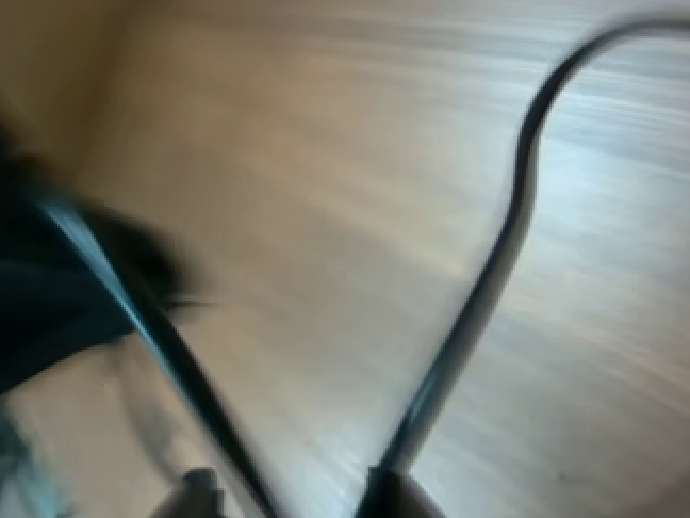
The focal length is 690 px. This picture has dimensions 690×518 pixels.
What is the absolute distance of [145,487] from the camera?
0.637 m

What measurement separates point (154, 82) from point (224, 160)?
0.556 ft

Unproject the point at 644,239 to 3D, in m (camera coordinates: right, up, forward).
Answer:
(0.151, 0.010, 0.360)

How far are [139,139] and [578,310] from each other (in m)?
0.508

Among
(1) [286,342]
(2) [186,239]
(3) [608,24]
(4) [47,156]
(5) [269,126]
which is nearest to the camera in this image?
(3) [608,24]

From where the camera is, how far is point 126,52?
0.768 meters

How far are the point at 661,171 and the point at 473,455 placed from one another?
187 millimetres

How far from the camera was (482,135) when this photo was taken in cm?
43.2

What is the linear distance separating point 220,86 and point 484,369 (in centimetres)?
37.0

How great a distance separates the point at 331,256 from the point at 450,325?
0.380 ft

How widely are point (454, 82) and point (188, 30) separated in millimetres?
342

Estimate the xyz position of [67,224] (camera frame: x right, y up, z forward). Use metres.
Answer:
(-0.052, 0.006, 0.126)

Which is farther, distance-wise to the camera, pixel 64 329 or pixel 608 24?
pixel 608 24

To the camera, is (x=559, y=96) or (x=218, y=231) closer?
(x=559, y=96)

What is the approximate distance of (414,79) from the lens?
476 mm

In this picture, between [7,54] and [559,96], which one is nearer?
[559,96]

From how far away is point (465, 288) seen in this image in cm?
42.7

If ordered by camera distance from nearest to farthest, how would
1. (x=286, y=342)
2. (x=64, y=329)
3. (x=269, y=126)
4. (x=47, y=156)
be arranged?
1. (x=64, y=329)
2. (x=286, y=342)
3. (x=269, y=126)
4. (x=47, y=156)

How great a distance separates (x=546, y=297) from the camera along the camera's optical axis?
1.287ft

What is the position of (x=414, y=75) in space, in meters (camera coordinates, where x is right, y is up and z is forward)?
(0.047, 0.126, 0.476)

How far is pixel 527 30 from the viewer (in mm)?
421

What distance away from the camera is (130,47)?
0.762 m

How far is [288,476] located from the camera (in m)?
0.510
